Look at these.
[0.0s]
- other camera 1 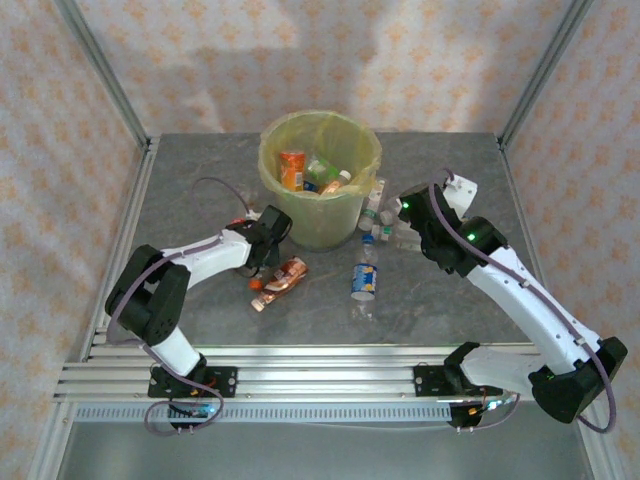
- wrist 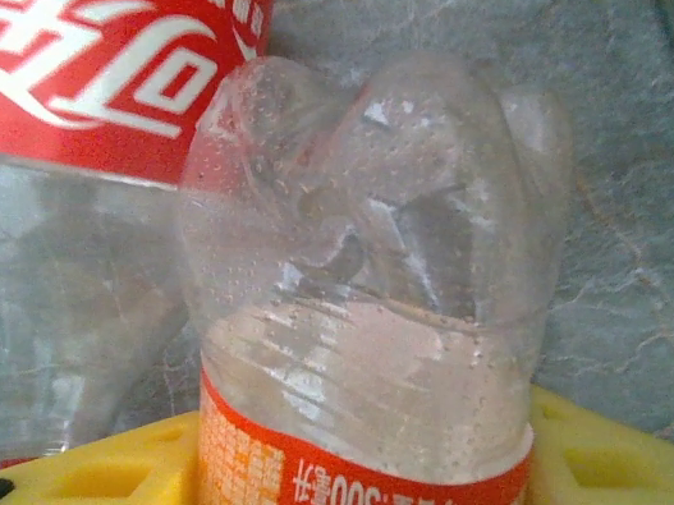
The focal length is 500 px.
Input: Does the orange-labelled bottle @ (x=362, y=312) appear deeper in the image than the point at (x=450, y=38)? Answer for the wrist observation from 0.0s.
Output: No.
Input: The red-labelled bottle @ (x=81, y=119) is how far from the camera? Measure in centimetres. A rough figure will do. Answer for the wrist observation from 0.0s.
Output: 7 cm.
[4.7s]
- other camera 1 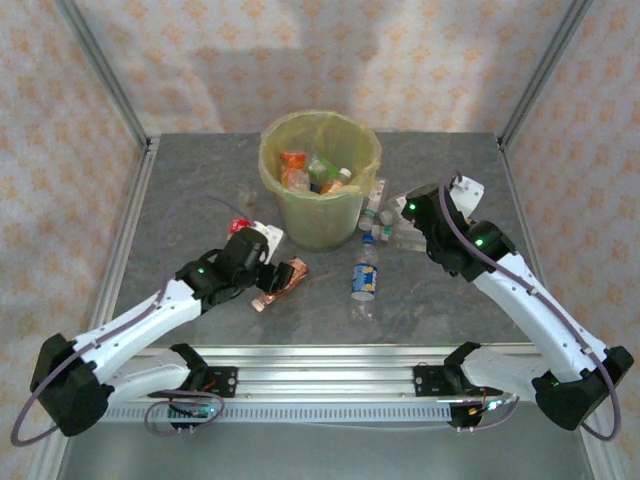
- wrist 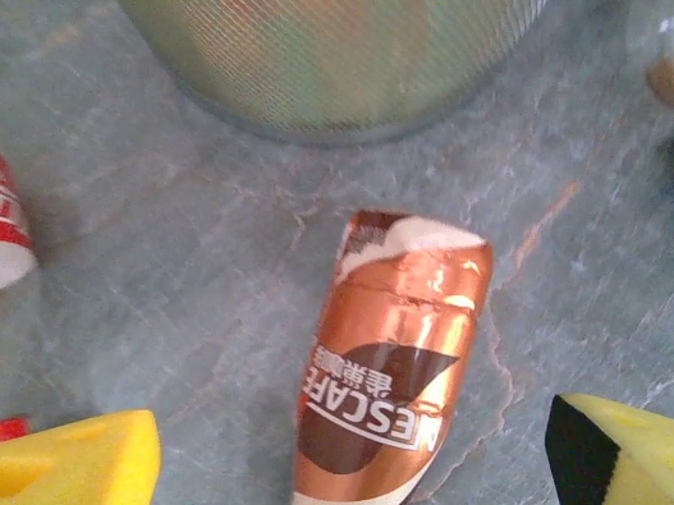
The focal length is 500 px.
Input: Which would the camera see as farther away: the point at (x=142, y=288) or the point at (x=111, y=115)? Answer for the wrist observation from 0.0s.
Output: The point at (x=142, y=288).
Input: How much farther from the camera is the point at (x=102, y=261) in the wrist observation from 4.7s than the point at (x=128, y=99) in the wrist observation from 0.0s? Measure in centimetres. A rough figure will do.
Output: 16 cm.
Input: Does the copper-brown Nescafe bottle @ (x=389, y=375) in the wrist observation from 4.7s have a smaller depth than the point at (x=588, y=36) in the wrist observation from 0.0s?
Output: No.
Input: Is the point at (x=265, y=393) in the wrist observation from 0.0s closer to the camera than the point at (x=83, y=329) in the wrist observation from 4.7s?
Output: Yes.
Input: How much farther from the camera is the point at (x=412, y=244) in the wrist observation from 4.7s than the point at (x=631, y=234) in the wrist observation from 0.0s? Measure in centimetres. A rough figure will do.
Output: 6 cm.
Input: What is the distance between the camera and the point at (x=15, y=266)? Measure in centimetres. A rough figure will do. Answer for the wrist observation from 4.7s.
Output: 20 cm.
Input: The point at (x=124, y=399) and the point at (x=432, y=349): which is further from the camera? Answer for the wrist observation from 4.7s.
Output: The point at (x=124, y=399).
